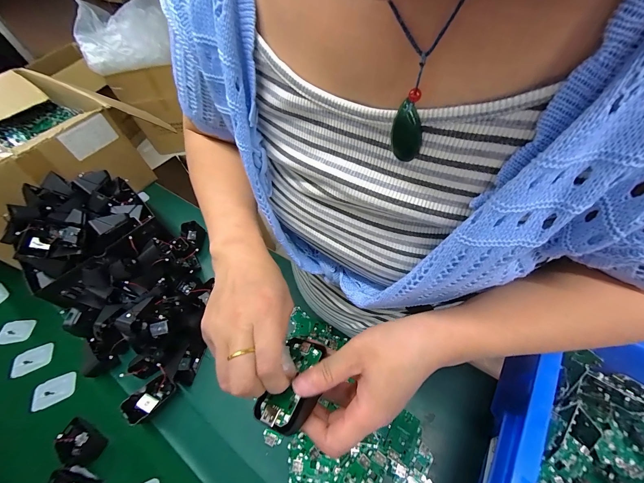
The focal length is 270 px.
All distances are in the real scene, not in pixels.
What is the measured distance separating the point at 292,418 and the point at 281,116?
21.7 cm

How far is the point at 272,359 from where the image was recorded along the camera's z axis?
188mm

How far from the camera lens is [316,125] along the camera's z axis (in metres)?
0.180

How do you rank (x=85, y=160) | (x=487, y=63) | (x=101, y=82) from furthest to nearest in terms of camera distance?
(x=101, y=82) → (x=85, y=160) → (x=487, y=63)

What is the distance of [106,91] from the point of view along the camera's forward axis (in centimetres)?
176.2

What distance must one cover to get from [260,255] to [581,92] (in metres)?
0.219

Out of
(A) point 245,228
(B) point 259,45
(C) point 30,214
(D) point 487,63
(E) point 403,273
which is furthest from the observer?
(C) point 30,214

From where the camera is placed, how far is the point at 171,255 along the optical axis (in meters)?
0.526

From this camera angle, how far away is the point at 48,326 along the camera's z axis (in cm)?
55.8

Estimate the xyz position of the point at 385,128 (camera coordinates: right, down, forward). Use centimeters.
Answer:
(3.5, -6.3, 15.3)

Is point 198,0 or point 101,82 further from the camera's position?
point 101,82

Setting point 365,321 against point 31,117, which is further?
point 31,117

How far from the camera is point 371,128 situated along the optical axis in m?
0.159

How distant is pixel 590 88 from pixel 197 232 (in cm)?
62.1

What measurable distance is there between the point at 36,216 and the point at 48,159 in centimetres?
14.2

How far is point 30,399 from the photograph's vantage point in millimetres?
480

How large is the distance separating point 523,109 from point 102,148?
2.641ft

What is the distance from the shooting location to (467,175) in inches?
5.82

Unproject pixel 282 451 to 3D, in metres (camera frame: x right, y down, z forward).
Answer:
(-0.057, 0.302, 0.394)

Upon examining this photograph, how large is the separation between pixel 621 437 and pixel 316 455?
1.187 feet

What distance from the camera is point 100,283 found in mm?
495

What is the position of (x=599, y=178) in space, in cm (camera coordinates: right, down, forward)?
(11.8, -2.7, 11.7)
